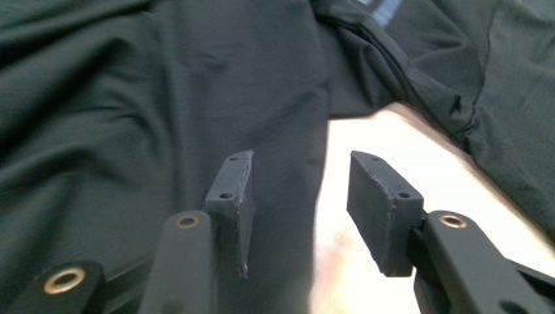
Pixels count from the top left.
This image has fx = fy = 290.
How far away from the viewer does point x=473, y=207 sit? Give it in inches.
5in.
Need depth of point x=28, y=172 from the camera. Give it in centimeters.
9cm.
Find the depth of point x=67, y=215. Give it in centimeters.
9cm.
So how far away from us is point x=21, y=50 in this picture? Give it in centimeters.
12cm.
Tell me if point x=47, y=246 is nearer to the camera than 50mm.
No.
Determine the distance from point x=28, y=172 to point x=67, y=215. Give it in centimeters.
2cm.
